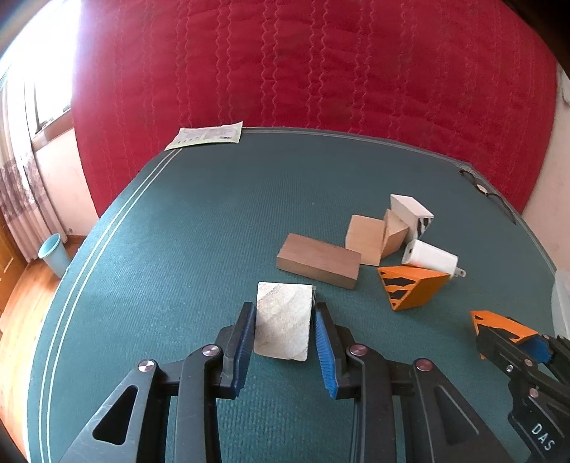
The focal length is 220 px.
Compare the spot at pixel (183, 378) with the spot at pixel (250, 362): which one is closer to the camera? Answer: The spot at pixel (183, 378)
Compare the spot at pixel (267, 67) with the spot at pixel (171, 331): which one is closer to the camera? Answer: The spot at pixel (171, 331)
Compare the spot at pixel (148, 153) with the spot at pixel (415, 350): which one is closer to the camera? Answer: The spot at pixel (415, 350)
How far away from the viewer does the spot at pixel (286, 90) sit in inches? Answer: 16 inches
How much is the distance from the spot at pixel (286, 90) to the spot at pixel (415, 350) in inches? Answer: 19 inches
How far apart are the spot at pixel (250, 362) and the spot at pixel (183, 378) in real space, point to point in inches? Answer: 3 inches
